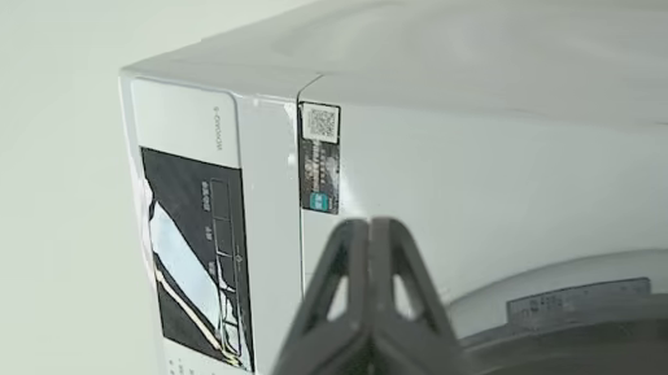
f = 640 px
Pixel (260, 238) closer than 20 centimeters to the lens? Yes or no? No
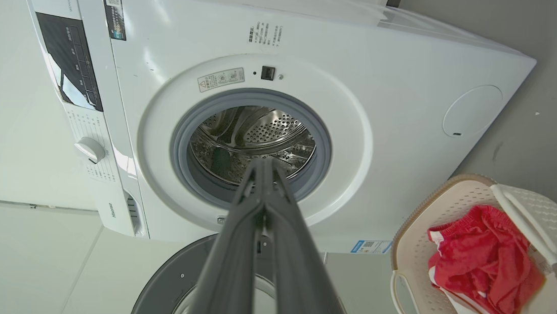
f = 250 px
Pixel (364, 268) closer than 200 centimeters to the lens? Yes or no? Yes
